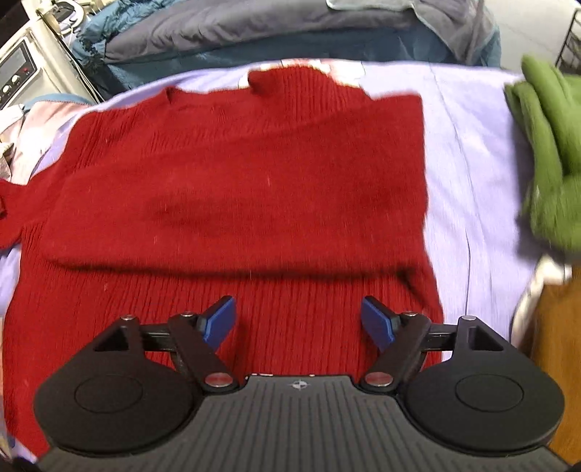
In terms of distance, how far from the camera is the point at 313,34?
0.510 meters

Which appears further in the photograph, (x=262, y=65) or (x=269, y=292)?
(x=262, y=65)

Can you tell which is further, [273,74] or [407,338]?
[273,74]

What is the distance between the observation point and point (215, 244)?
0.198m

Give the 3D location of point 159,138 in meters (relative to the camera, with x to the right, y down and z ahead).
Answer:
(-0.164, -0.116, 0.274)

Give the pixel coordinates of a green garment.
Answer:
(544, 153)

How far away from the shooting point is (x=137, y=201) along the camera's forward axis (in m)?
0.217

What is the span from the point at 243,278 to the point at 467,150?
0.828ft

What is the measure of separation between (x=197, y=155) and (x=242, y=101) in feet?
0.326

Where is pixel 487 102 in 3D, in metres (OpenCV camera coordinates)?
(0.257, -0.182, 0.267)

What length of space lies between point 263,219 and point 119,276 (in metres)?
0.141

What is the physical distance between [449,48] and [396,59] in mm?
130

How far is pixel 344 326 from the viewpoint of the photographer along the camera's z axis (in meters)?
0.165

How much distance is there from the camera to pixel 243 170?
226mm

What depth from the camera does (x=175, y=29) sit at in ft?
2.024

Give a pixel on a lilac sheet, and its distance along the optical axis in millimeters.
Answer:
[468,153], 233 millimeters

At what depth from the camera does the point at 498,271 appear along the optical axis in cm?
17.8

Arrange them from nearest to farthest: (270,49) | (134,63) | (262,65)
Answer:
(262,65), (270,49), (134,63)

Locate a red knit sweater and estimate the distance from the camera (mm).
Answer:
(235, 188), 218 mm

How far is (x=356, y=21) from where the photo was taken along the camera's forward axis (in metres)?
0.429
